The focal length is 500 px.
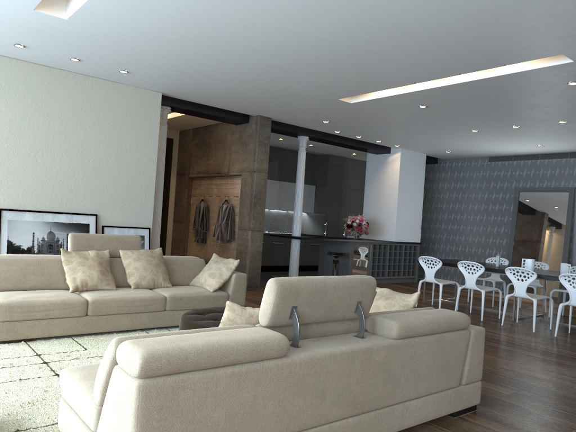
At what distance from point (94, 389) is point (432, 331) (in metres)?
1.98

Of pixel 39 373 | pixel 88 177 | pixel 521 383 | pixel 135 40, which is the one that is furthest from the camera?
pixel 88 177

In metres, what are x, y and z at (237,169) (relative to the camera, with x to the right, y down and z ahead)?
(-0.91, -0.84, 8.95)

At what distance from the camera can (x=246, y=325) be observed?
258 centimetres

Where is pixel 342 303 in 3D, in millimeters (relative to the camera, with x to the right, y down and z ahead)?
(310, 500, 2850)

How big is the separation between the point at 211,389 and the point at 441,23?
3.56 metres

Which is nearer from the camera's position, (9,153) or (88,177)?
(9,153)

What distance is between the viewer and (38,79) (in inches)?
249

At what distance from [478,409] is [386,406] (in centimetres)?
108

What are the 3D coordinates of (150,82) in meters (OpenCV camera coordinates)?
(-1.90, -1.83, 6.88)

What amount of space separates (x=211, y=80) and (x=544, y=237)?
7554 mm

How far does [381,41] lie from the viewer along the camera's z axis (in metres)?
4.73

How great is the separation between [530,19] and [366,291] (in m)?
2.74

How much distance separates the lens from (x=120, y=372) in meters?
2.05

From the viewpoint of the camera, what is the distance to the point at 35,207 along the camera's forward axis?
637 centimetres

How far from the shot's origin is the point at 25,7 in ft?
14.8

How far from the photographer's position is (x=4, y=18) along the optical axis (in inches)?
190

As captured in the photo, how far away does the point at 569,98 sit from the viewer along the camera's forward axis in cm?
618

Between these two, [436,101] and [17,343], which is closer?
[17,343]

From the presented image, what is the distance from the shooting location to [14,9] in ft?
15.0

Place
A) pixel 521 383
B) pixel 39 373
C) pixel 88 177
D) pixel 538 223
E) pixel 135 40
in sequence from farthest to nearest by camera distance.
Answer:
pixel 538 223
pixel 88 177
pixel 135 40
pixel 521 383
pixel 39 373

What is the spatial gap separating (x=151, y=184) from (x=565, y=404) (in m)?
5.77

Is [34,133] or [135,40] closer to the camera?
[135,40]
